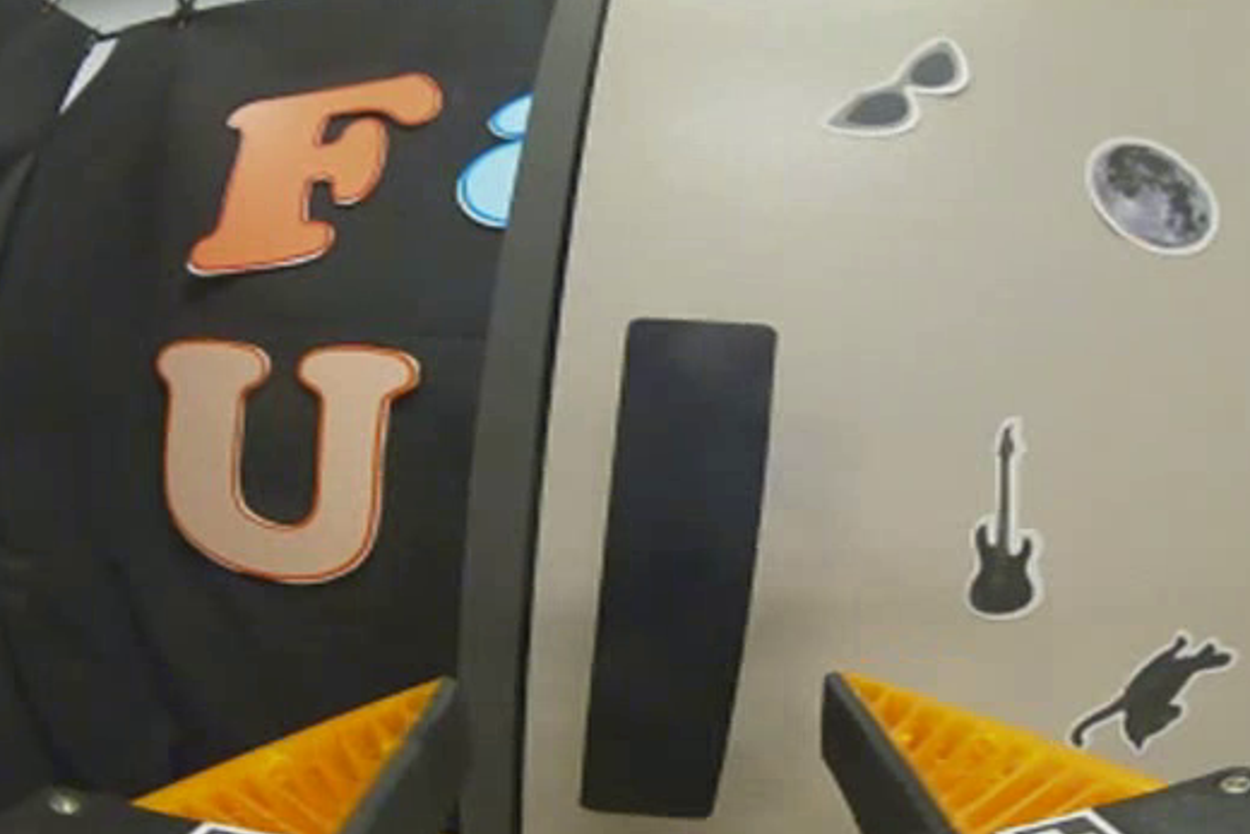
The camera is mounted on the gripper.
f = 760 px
the dark vertical handle width estimate (millimetres): 38
camera range to the dark vertical handle (millimetres): 196
